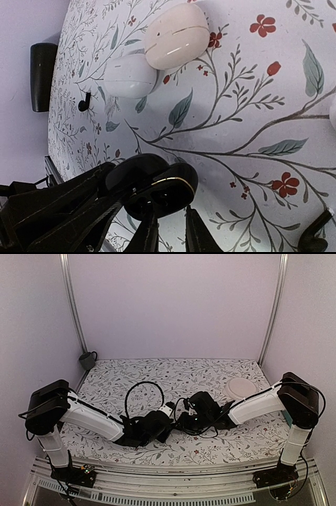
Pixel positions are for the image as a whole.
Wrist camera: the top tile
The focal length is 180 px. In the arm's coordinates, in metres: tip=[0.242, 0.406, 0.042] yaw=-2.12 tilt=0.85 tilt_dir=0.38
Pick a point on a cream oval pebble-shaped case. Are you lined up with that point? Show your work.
Cream oval pebble-shaped case: at (175, 36)
Spot straight below the gripper: (203, 198)
Offset right in the picture: about -0.001 m
Offset up in the picture: about 0.109 m
Picture right, in the arm's axes = (cos(yaw), sin(yaw)) = (cos(-2.12), sin(-2.12)) = (-0.522, -0.853)
Picture up, in the arm's axes = (-sin(yaw), cos(yaw)) = (0.853, -0.522)
Move = offset right * picture right + offset up * picture up = -0.001 * (-0.522, -0.853) + 0.109 * (0.853, -0.522) = (0.093, -0.056) m
New position = tip + move = (0.242, 0.406) + (0.093, -0.056) = (0.335, 0.350) m
Distance to move = sqrt(0.093^2 + (-0.056)^2) = 0.109 m
Lined up (within 0.02 m)? 0.109 >= 0.02, so no
